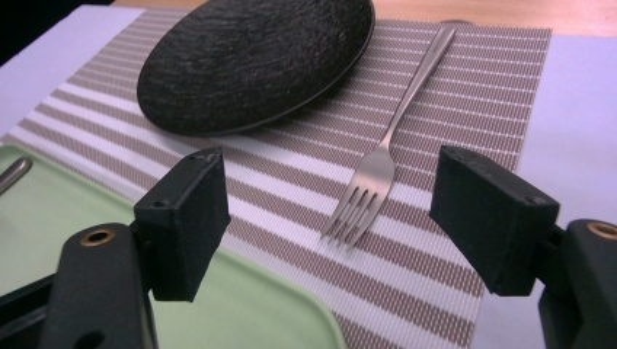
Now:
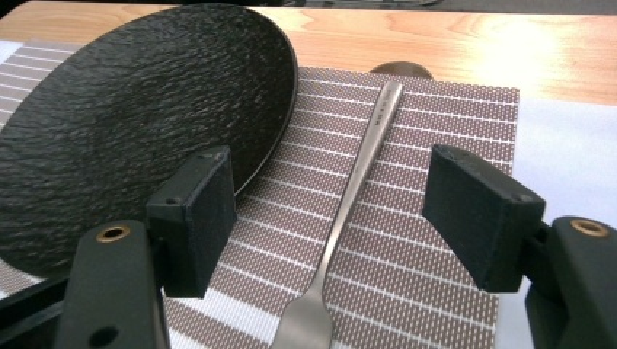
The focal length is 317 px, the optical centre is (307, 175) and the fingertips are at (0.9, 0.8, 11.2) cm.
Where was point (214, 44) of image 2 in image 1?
[305, 1]
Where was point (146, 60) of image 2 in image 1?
[250, 13]
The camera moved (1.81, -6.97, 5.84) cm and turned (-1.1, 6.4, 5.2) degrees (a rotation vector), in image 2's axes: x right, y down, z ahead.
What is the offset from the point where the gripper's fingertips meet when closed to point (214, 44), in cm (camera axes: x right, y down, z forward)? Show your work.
In image 1: (305, 1)
Lens distortion: small
Without the rotation = (305, 1) rotated by (1.1, -6.4, -5.2) degrees = (253, -6)
Disparity in y = -6 - 44 = -50 px
Pixels from centre = -6 - 175 = -181 px
Depth = (focal length · move down - pixels from centre · move ahead) / disparity = (317 · (-6.97) - (-181) · 5.84) / (-50) = (-2209.49 - (-1057.04)) / (-50) = -1152.45 / (-50) = 23.0 cm
Right of the camera = (x - centre x) · depth / focal length = (214 - 307) · 23.0 / 317 = -6.7 cm
Down from the camera = (y - centre y) · depth / focal length = (44 - 175) · 23.0 / 317 = -9.5 cm
From the fingertips = (right, down, depth) - fingertips = (-6.7, -9.5, 23.0) - (0.9, 0.8, 11.2) = (-7.6, -10.3, 11.8) cm
Would the fingertips close on that exact spot? no
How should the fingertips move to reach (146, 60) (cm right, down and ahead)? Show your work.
In image 1: (250, 13)
Lens distortion: small
Without the rotation = (250, 13) rotated by (1.1, -6.4, -5.2) degrees = (196, 8)
Disparity in y = 8 - 60 = -52 px
Pixels from centre = 8 - 175 = -167 px
Depth = (focal length · move down - pixels from centre · move ahead) / disparity = (317 · (-6.97) - (-167) · 5.84) / (-52) = (-2209.49 - (-975.28)) / (-52) = -1234.21 / (-52) = 23.7 cm
Right of the camera = (x - centre x) · depth / focal length = (146 - 307) · 23.7 / 317 = -12.0 cm
Down from the camera = (y - centre y) · depth / focal length = (60 - 175) · 23.7 / 317 = -8.6 cm
From the fingertips = (right, down, depth) - fingertips = (-12.0, -8.6, 23.7) - (0.9, 0.8, 11.2) = (-12.9, -9.4, 12.5) cm
Would the fingertips close on that exact spot? no
